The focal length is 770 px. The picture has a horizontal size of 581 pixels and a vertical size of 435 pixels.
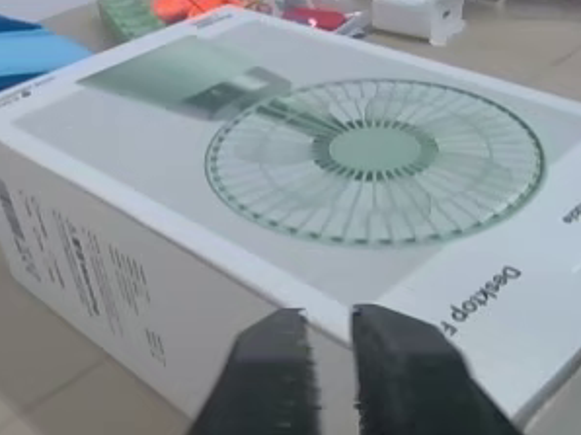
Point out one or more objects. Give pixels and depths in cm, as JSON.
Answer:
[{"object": "box", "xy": [367, 188], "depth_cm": 22.6}]

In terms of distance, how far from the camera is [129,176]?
0.242m

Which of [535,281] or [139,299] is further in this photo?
[139,299]

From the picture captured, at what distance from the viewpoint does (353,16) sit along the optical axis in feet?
1.870

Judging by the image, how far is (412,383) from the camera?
7.3 centimetres

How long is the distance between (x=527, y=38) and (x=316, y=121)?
1.173 ft

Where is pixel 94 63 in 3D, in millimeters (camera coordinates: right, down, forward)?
(-78, -61, 314)

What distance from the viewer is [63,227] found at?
0.880ft

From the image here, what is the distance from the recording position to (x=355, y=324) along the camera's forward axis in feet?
0.302

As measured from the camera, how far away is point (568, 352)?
168 mm

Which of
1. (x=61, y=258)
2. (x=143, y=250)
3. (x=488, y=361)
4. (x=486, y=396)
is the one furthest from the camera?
(x=61, y=258)

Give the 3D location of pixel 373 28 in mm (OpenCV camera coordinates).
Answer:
(61, -138, 581)

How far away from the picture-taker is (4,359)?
0.981 feet

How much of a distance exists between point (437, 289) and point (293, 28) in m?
0.186

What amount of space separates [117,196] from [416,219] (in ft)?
0.293

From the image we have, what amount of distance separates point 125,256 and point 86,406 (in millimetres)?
70

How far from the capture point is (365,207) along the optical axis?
21.8cm
